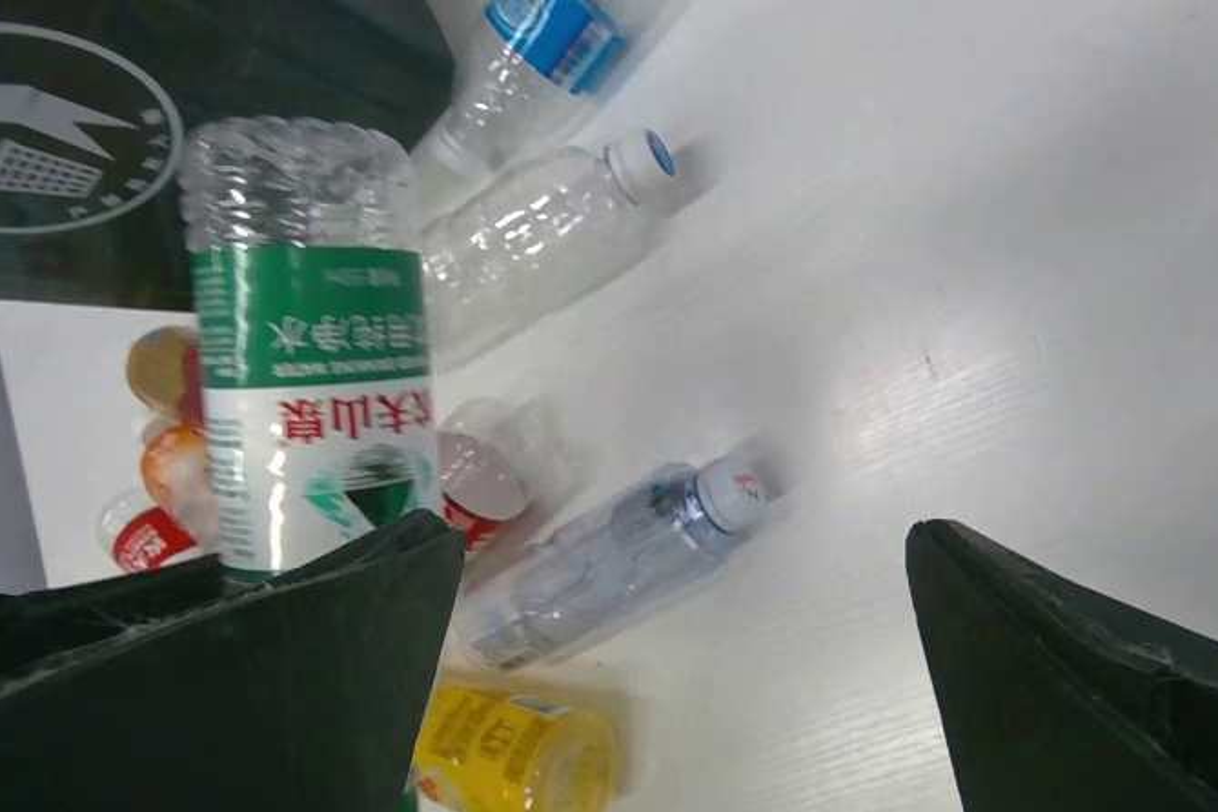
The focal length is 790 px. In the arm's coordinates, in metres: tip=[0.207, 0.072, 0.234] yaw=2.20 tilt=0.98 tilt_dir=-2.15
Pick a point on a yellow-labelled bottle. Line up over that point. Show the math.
Yellow-labelled bottle: pixel (514, 754)
Where the gripper would land: (925, 482)
Gap right in the image ~ -0.182 m
Gap up in the image ~ -0.134 m
Image right, in the arm's axes = (cos(yaw), sin(yaw)) = (cos(2.20), sin(2.20)) = (-0.589, 0.808)
Image up, in the arm's axes = (-sin(yaw), cos(yaw)) = (-0.808, -0.589)
Move = gap right * image right + gap up * image up = -0.182 * (-0.589, 0.808) + (-0.134) * (-0.808, -0.589) = (0.215, -0.068) m
New position = tip + move = (0.207, 0.072) + (0.215, -0.068) = (0.422, 0.004) m
Length of the move = sqrt(0.215**2 + (-0.068)**2) = 0.225 m
Lined up before the move (within 0.02 m)? 0.225 >= 0.02, so no
